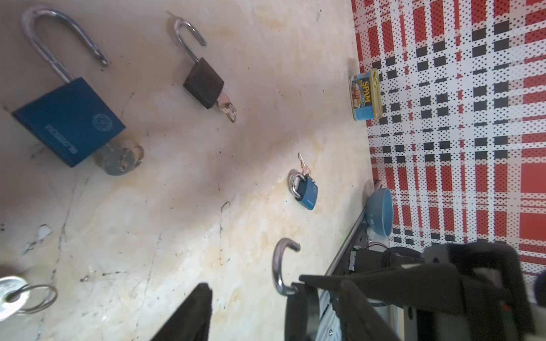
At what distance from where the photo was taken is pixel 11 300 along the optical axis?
11.3 cm

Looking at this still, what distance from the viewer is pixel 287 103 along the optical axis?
0.31 meters

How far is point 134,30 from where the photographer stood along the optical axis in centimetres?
16.4

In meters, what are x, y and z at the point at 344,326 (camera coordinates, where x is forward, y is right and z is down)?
(0.087, 0.028, 0.056)

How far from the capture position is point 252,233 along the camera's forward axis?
253mm

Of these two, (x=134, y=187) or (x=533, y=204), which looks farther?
(x=533, y=204)

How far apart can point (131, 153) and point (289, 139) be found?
20.3 cm

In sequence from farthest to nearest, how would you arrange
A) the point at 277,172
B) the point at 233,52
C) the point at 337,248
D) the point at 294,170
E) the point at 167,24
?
the point at 337,248 > the point at 294,170 > the point at 277,172 > the point at 233,52 > the point at 167,24

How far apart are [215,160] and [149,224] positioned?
0.251 feet

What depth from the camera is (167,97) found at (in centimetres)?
18.2

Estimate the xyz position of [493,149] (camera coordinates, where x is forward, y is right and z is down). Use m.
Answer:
(0.510, 0.507, -0.045)

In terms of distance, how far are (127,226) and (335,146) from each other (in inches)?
14.26

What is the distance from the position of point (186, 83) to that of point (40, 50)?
0.275ft

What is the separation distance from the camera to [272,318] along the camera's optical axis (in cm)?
27.7

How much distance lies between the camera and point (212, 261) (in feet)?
0.69

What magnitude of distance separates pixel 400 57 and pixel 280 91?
0.43m

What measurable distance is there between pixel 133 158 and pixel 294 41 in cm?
27.6

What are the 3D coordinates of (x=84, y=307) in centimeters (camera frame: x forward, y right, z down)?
(14.0, -11.6, 7.9)

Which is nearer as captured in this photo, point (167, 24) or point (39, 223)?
point (39, 223)

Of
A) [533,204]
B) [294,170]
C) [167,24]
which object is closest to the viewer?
[167,24]

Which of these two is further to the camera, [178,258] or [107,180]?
[178,258]

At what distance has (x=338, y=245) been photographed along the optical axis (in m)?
0.43

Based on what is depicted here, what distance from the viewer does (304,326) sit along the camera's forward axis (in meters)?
0.12
